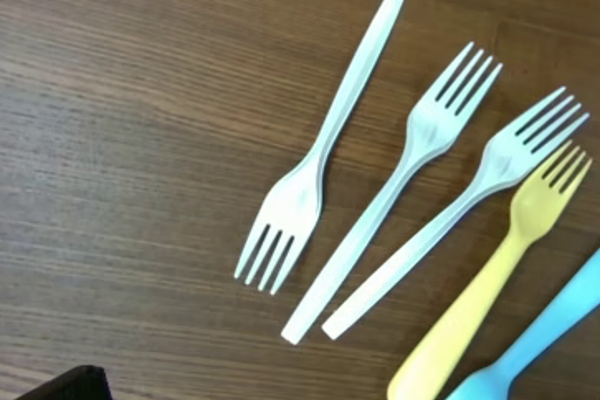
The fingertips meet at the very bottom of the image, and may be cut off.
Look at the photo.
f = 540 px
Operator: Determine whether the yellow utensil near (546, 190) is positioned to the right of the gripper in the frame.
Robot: Yes
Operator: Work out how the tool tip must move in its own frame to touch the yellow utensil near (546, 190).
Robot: Right 0.092 metres, down 0.044 metres, forward 0.182 metres
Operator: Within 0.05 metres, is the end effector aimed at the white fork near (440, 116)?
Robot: Yes
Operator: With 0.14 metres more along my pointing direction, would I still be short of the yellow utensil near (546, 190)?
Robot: Yes
